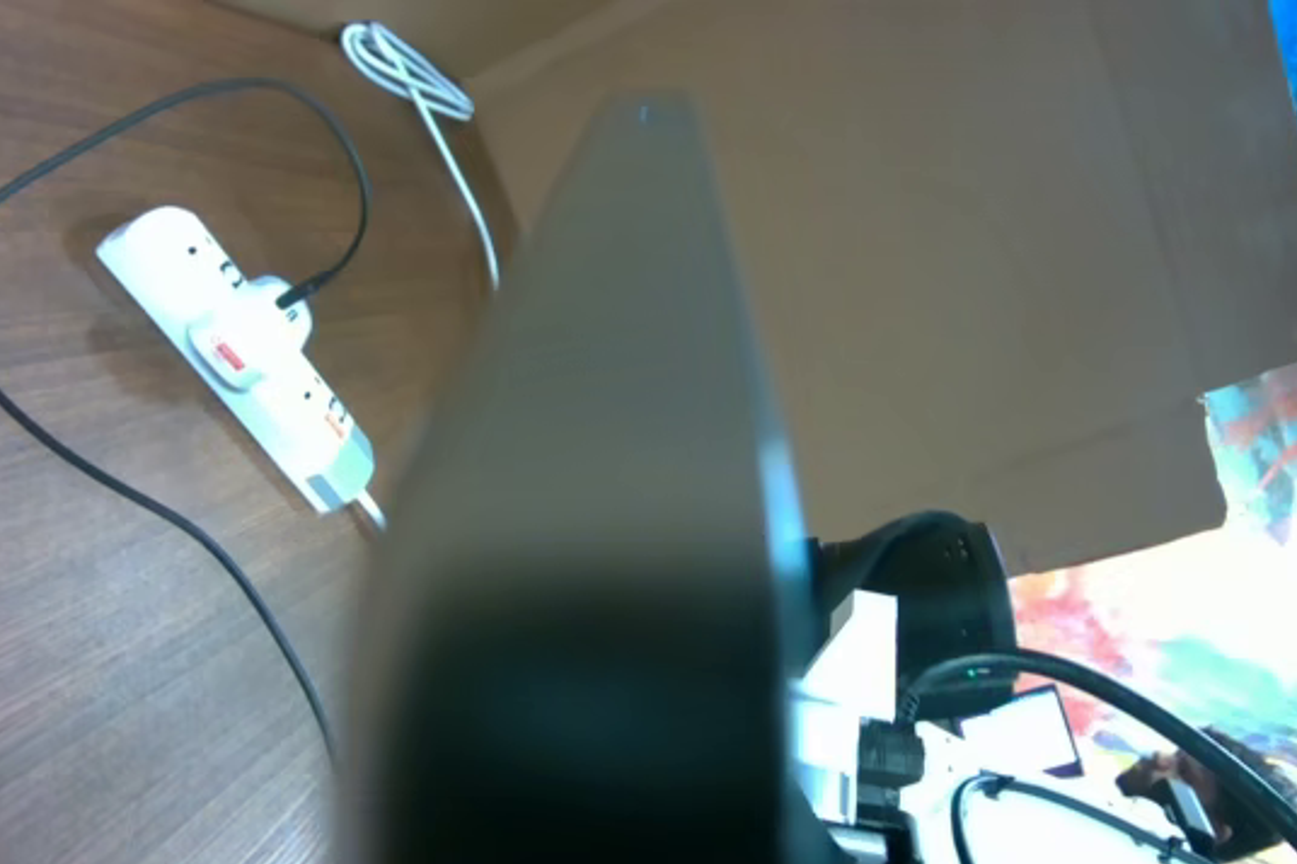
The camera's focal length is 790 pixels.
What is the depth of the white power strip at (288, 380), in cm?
46.2
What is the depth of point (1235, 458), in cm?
211.0
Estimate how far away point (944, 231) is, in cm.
82.0
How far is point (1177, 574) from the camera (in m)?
2.175
